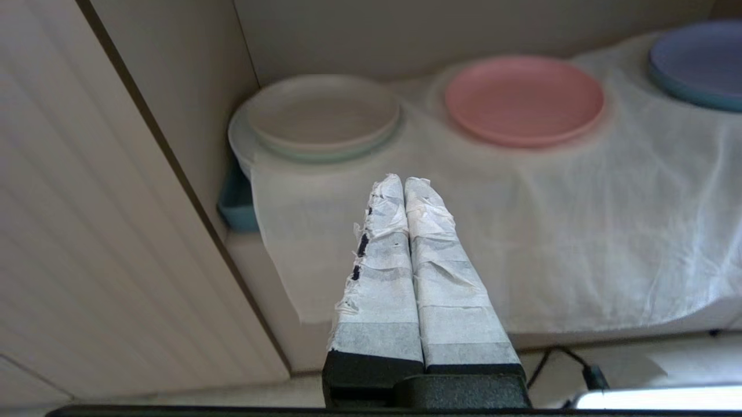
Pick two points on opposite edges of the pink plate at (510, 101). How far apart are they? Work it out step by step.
Physical span ≈ 19.5 cm
Edge pixels: (446, 101), (603, 101)
Span in the image = 603 - 446 = 157 px
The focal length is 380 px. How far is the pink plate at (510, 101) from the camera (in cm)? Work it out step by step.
Distance = focal length · physical span / span in the image = 380 · 19.5 / 157 = 47.2 cm
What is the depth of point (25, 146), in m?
0.313
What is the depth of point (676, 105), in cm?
45.8
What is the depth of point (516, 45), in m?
0.627
